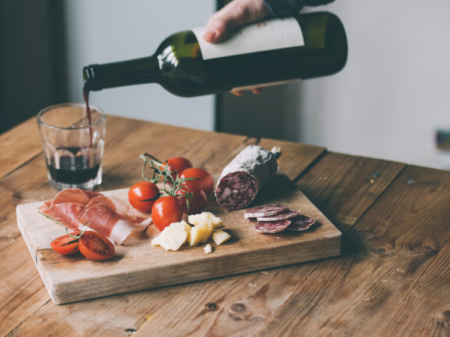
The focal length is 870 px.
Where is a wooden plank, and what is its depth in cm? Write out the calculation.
Location: (178, 263)
Opposite edges: (38, 265), (338, 232)
Size in the image = √((338 - 38)² + (265 - 232)²) = 302 px
Physical size ≈ 31.1 cm
Distance = focal length × physical size / size in the image = 870 × 31.1 / 302 = 89.6 cm
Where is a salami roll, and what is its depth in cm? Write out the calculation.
Location: (245, 176)
Opposite edges: (219, 205), (275, 147)
Size in the image = √((275 - 219)² + (205 - 147)²) = 81 px
Physical size ≈ 9.0 cm
Distance = focal length × physical size / size in the image = 870 × 9.0 / 81 = 96.7 cm
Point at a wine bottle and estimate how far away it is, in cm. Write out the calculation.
Location: (234, 58)
Opposite edges: (83, 79), (345, 40)
Size in the image = √((345 - 83)² + (79 - 40)²) = 265 px
Physical size ≈ 30.9 cm
Distance = focal length × physical size / size in the image = 870 × 30.9 / 265 = 101.4 cm
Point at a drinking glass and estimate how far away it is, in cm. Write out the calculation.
Location: (72, 144)
Opposite edges: (68, 103), (77, 187)
Size in the image = √((77 - 68)² + (187 - 103)²) = 84 px
Physical size ≈ 10.5 cm
Distance = focal length × physical size / size in the image = 870 × 10.5 / 84 = 108.8 cm
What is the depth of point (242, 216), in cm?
95.8
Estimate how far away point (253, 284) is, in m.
0.880
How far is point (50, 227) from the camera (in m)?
0.934
